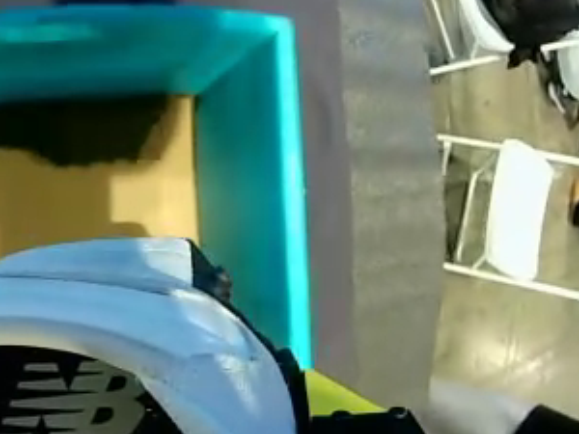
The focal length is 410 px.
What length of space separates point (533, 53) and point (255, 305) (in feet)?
4.030

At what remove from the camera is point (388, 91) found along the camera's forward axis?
1.209 ft

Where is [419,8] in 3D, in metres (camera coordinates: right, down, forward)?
(0.144, -0.228, 0.389)

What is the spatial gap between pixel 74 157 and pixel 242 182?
12.6cm

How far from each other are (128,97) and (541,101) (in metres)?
2.274

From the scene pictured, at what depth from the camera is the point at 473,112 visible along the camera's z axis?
1587mm

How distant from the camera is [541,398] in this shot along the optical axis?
2190mm

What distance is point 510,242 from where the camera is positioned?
3.405 ft

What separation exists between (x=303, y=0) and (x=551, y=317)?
253.7 cm

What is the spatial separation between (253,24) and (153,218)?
16.3 centimetres

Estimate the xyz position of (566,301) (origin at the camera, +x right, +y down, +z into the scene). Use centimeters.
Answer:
(183.3, 56.0, 220.8)

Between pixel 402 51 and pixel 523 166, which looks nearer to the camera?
pixel 402 51

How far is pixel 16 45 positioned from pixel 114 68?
6.6 cm

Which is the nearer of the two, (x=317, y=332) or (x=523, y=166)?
(x=317, y=332)

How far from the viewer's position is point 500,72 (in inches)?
66.07

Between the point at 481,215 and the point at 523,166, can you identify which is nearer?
the point at 523,166

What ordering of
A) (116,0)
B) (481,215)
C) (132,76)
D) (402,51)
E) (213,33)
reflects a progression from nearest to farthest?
1. (213,33)
2. (132,76)
3. (116,0)
4. (402,51)
5. (481,215)

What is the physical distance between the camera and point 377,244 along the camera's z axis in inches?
14.64

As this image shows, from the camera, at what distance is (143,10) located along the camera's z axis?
0.136m

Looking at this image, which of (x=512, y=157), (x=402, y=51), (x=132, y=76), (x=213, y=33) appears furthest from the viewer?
(x=512, y=157)

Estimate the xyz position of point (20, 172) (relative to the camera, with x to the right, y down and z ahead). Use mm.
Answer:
(-178, -29, 228)

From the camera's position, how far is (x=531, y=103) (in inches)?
71.81

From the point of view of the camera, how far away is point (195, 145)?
283 mm
